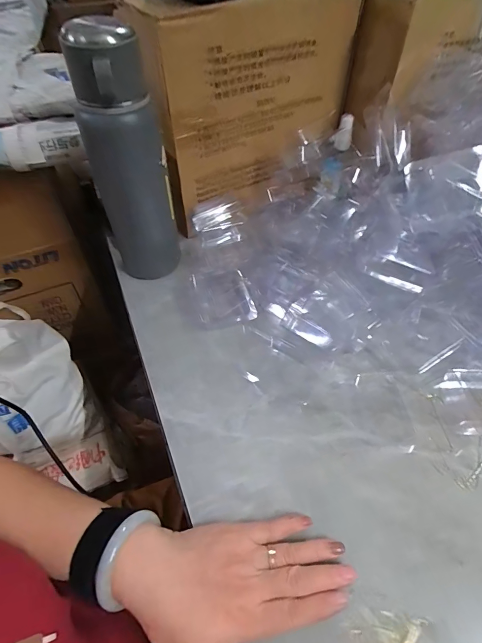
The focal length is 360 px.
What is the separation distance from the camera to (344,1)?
0.449 m

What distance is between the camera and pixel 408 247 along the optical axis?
0.458m

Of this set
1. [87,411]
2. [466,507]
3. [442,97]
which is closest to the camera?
[466,507]

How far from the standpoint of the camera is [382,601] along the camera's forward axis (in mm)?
285

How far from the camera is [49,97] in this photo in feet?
1.468

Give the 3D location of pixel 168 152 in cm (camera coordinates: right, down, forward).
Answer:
(-9.2, -21.3, 45.4)

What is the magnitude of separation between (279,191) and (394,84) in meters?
0.195

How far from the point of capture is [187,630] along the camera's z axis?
0.249 m

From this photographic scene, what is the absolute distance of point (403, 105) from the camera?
489 mm

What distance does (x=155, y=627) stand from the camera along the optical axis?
0.252m

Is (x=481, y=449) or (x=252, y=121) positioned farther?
(x=252, y=121)

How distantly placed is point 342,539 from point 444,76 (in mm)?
583

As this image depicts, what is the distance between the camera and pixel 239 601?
264 mm

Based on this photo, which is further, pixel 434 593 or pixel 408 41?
pixel 408 41

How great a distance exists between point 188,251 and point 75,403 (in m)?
0.329

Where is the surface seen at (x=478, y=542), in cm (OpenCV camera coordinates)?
(20.5, 19.1, 31.1)

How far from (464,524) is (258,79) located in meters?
0.528

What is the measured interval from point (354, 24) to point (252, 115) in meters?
0.178

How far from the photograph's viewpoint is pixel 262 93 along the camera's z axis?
465 mm

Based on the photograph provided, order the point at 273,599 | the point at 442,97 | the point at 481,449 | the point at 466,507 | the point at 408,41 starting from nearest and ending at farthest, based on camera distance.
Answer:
the point at 273,599, the point at 466,507, the point at 481,449, the point at 408,41, the point at 442,97

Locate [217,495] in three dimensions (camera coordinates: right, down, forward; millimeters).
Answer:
(-22, 160, 331)

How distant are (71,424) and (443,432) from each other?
0.554 metres

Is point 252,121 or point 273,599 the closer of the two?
point 273,599
